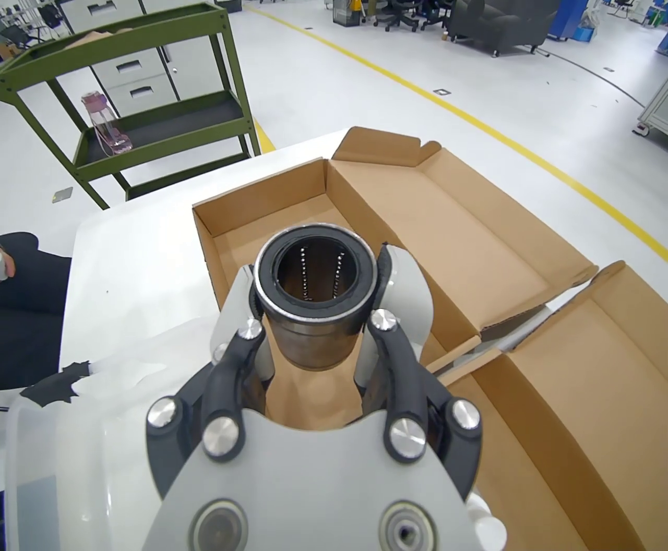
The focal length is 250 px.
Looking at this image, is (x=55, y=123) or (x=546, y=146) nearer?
(x=546, y=146)

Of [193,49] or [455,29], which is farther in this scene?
[455,29]

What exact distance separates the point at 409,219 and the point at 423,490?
300 millimetres

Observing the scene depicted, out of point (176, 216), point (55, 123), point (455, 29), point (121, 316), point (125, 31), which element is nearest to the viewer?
point (121, 316)

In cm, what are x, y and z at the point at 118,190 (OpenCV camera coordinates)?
(-124.4, -44.8, 147.6)

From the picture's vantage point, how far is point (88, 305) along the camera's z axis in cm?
34.8

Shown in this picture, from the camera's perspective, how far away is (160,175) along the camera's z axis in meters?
1.440

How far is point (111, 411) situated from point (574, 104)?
10.128ft

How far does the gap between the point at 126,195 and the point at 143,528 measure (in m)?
1.347

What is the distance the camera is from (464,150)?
1.477 metres

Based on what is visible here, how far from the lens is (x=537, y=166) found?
135.9 centimetres

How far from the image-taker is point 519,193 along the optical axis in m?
1.237

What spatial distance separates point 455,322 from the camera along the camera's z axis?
0.239 meters

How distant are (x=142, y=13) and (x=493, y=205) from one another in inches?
71.52

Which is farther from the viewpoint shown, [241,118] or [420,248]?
[241,118]

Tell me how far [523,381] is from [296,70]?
2.966 meters

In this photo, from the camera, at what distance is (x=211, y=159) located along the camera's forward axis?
150.3 centimetres

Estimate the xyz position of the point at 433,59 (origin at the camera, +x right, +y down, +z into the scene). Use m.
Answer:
(1.110, -2.066, 2.384)

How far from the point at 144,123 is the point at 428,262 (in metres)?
1.299

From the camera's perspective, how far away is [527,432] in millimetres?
205

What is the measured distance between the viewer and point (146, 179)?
4.673 feet

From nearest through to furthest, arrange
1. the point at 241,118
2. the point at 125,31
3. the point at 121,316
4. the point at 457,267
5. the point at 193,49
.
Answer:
the point at 457,267, the point at 121,316, the point at 125,31, the point at 241,118, the point at 193,49

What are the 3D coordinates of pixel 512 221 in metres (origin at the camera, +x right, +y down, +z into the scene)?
(0.283, -0.065, 0.361)
